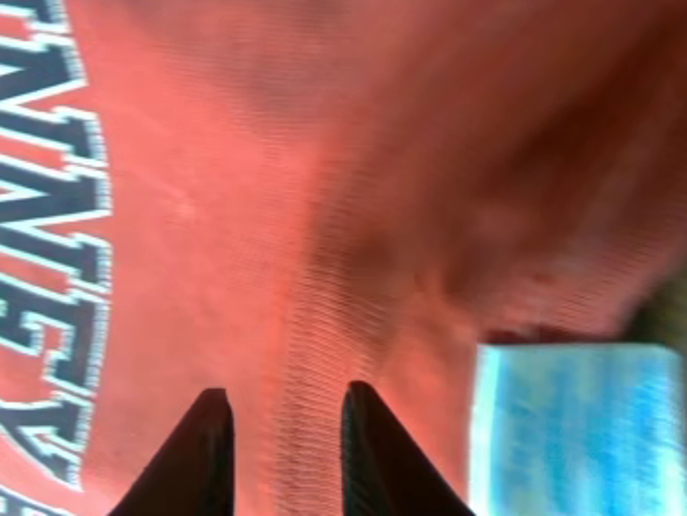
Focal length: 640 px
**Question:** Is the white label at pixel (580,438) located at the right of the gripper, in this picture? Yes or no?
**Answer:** yes

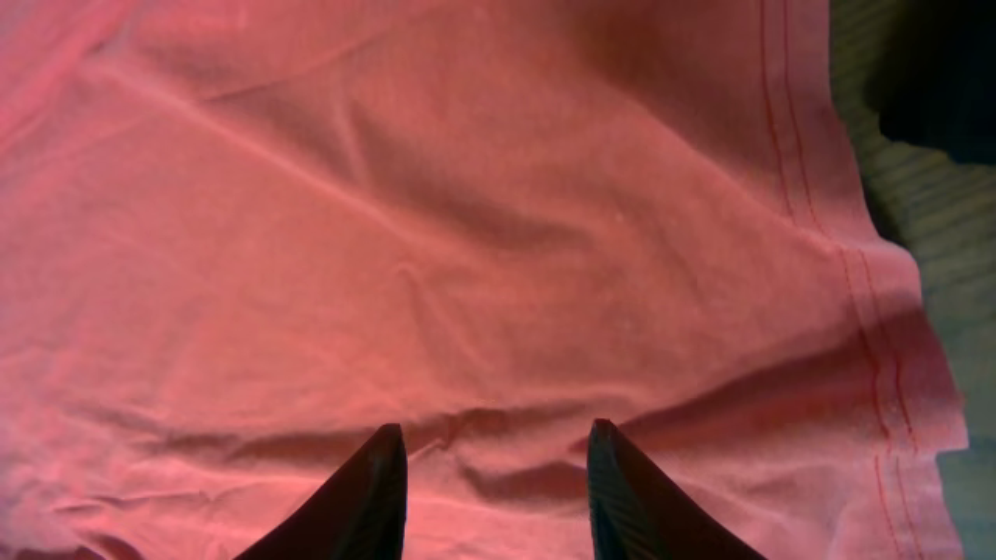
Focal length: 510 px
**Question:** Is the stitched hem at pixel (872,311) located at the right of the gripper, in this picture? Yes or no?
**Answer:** yes

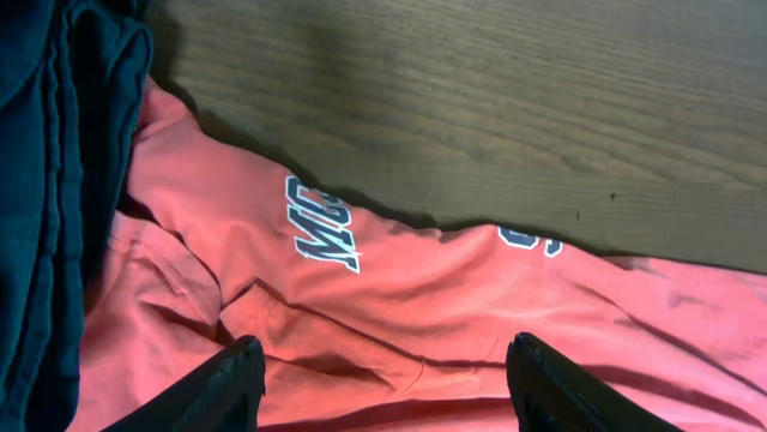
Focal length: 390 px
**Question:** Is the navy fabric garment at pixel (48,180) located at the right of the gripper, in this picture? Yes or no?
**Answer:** no

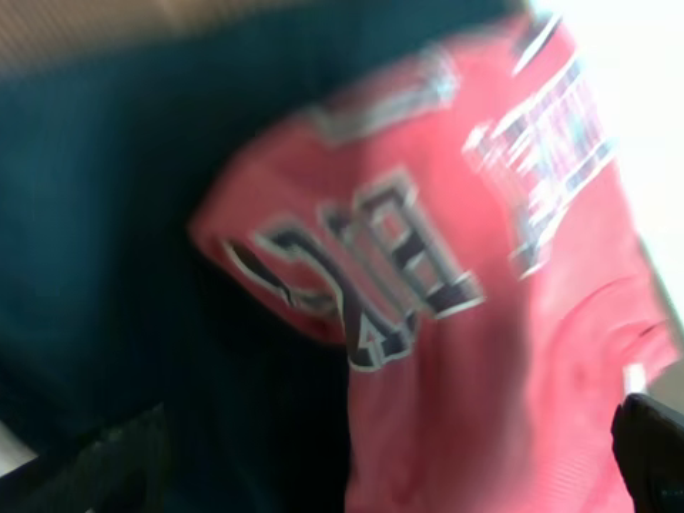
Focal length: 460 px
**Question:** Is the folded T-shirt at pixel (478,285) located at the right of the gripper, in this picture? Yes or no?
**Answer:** yes

